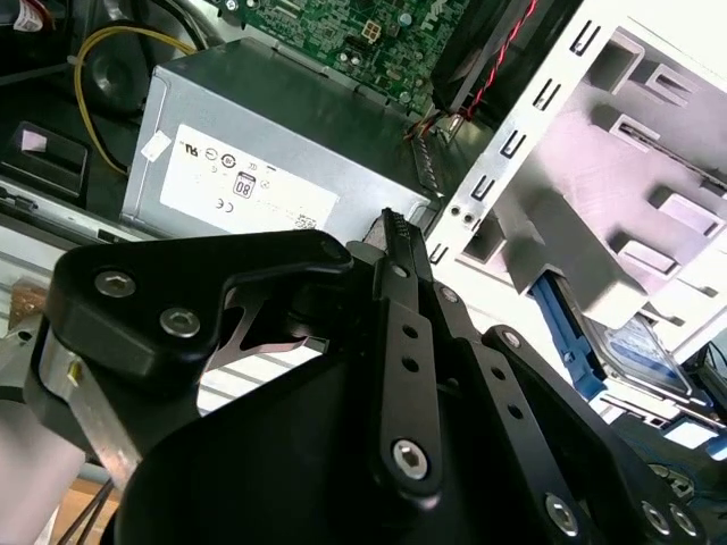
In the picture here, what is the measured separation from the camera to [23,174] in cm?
21.2

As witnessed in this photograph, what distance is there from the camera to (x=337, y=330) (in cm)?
11.5

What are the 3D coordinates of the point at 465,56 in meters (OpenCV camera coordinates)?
(0.053, -0.110, 0.231)

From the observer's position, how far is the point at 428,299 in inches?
4.95

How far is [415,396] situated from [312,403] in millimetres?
18

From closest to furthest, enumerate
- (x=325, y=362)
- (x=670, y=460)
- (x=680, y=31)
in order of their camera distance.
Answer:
(x=325, y=362) → (x=680, y=31) → (x=670, y=460)

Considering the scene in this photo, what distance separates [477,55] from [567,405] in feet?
0.471

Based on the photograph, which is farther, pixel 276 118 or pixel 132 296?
pixel 276 118

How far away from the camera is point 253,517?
0.056 meters

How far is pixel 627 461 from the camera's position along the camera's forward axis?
8.9 centimetres

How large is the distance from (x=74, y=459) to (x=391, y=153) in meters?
0.397

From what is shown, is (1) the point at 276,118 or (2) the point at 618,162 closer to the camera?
(1) the point at 276,118

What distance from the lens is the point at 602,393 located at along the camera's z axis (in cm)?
26.7

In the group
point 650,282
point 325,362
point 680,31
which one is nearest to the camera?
point 325,362

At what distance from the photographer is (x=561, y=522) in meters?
0.064

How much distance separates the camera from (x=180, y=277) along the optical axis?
0.086m

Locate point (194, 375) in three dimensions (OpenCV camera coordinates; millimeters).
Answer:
(-28, 18, 76)

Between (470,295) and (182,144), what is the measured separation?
1.006ft

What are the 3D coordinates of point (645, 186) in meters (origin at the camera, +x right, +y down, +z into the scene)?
(0.230, -0.067, 0.361)

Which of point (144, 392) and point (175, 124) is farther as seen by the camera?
point (175, 124)

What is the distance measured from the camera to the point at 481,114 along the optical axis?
19.3cm

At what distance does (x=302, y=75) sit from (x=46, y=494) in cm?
41.6

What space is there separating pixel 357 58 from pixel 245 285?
0.254 meters
